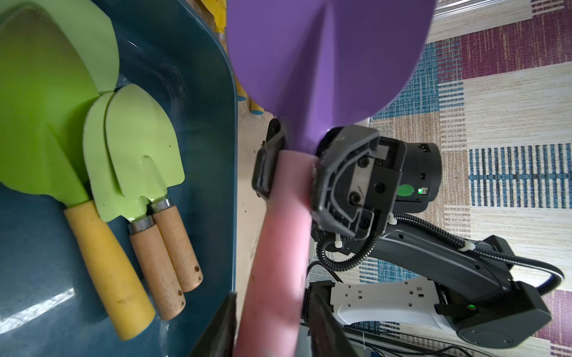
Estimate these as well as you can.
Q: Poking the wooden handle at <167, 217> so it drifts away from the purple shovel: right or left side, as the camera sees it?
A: Right
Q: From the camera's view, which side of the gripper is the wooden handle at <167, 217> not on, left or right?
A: Right
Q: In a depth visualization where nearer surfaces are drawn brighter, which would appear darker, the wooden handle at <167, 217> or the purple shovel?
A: The wooden handle
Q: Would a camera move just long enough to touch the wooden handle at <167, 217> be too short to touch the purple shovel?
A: No
